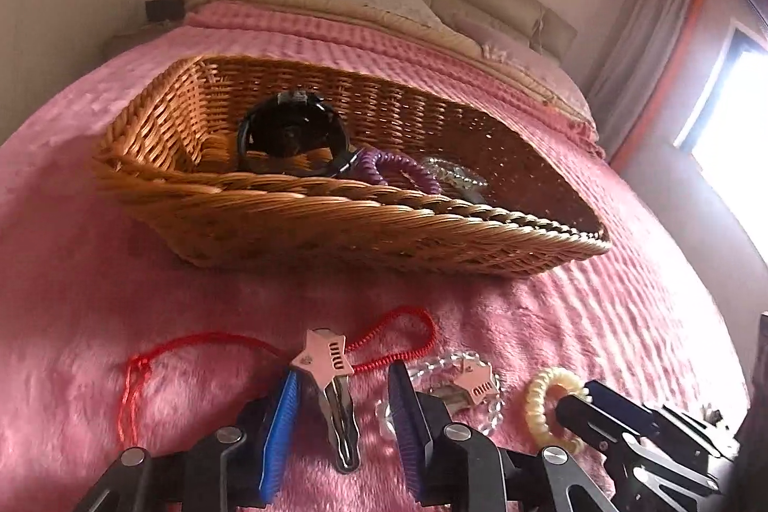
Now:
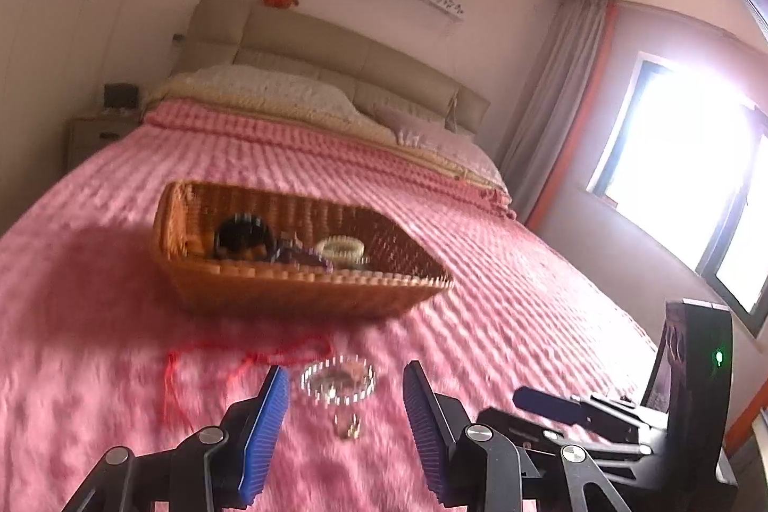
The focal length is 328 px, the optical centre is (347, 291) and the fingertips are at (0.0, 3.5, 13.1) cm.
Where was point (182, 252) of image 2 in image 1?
[188, 159]
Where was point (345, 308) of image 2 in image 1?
[459, 262]
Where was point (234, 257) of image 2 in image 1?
[274, 166]
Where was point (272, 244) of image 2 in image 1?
[342, 144]
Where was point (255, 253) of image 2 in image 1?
[311, 159]
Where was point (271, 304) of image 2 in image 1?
[336, 252]
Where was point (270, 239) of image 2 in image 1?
[340, 136]
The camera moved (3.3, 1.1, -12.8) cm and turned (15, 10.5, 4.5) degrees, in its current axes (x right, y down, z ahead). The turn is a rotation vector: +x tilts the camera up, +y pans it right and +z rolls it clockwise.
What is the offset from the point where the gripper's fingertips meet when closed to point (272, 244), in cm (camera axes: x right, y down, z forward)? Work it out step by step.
Match in image 1: (342, 144)
Lens distortion: small
With the camera's turn undone = (342, 144) rotated by (-15, -10.5, -4.5) degrees = (276, 239)
Parallax in y = 239 - 244 = -5 px, too small to triangulate
Depth: about 30.0 cm
Right of the camera: about -7.1 cm
Down from the camera: about -4.4 cm
From the fingertips = (right, down, depth) - fingertips = (-7.1, -4.4, 30.0) - (0.0, 3.5, 13.1) = (-7.1, -7.9, 16.9) cm
Is that point where the fingertips would close? no
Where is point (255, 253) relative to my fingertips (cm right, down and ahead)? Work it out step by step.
Match in image 1: (311, 159)
Lens distortion: small
With the camera's turn undone = (311, 159) rotated by (-15, -10.5, -4.5) degrees = (246, 254)
Parallax in x = 246 - 255 = -9 px, too small to triangulate
Depth: about 29.7 cm
Right of the camera: about -8.7 cm
Down from the camera: about -3.5 cm
From the fingertips = (right, down, depth) - fingertips = (-8.7, -3.5, 29.7) - (0.0, 3.5, 13.1) = (-8.7, -7.0, 16.6) cm
Is that point where the fingertips would close? no
